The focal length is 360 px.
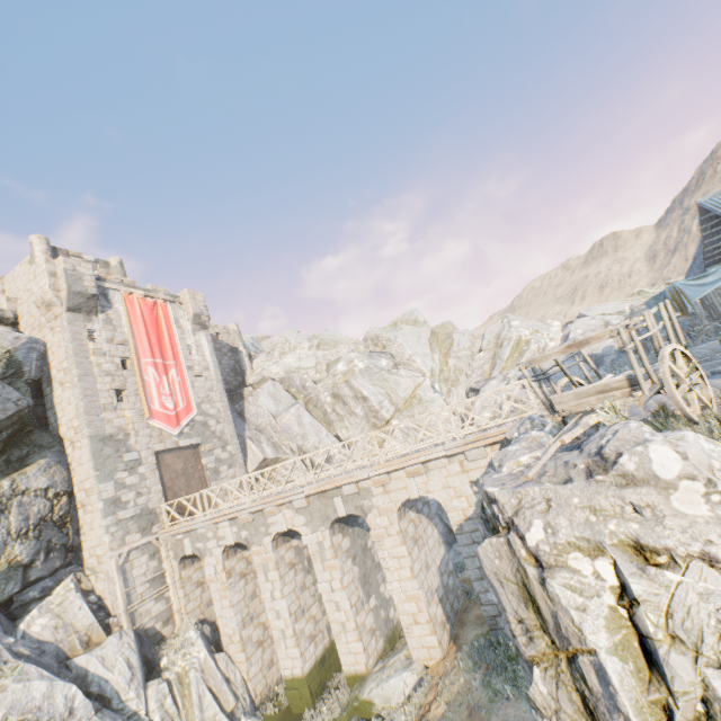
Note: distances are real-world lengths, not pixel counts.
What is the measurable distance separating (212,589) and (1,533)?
842 cm

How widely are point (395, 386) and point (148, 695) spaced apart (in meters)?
24.1

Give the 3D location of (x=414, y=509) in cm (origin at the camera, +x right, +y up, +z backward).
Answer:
(218, -609, -1472)

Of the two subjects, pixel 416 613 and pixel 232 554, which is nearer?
pixel 416 613

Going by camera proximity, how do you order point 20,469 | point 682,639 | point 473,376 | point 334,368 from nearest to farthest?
point 682,639 < point 20,469 < point 473,376 < point 334,368

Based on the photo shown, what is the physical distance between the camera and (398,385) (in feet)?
106

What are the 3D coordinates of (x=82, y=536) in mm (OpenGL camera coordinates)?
(-12903, -8192, -16750)

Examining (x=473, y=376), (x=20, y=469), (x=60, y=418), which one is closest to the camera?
(x=20, y=469)

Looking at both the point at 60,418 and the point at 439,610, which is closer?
the point at 439,610

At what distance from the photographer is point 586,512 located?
3.32 m

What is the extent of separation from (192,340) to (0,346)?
30.7 ft

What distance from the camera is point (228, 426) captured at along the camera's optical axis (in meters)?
24.4

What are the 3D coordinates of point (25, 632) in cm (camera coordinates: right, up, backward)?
(-1230, -998, -1323)

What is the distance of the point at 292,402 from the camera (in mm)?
30672

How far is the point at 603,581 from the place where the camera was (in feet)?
9.75

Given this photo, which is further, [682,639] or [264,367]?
[264,367]

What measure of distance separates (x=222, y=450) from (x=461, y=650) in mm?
17508

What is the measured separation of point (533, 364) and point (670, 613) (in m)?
3.90

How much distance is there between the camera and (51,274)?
59.9 feet

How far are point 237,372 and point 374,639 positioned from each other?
23102 millimetres

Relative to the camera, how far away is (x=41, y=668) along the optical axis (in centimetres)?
1190

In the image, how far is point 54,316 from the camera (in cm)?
1839

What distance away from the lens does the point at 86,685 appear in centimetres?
1297
